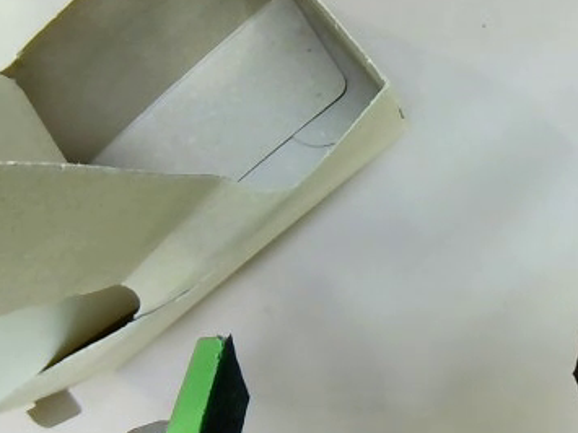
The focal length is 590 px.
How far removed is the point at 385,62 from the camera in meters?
0.243

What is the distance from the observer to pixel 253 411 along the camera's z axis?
257 millimetres

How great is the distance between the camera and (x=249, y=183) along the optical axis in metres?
0.259

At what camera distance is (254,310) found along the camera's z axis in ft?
0.845

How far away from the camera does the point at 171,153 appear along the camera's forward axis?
271 mm

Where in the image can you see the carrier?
[183,168]

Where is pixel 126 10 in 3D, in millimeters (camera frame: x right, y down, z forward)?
(-60, -72, 198)

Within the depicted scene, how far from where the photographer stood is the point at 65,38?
191 millimetres

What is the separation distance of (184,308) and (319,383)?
6.6 cm

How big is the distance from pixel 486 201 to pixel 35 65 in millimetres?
181

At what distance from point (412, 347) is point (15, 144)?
169 millimetres

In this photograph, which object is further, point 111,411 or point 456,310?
point 111,411

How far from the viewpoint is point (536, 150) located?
224 mm

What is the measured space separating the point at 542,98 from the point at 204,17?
0.471 feet

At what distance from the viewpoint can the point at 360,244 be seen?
0.802 feet

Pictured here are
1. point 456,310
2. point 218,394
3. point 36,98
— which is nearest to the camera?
point 218,394

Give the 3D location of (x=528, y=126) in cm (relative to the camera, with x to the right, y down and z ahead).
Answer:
(9.7, -3.7, 22.5)

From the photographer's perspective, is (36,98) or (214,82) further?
(214,82)
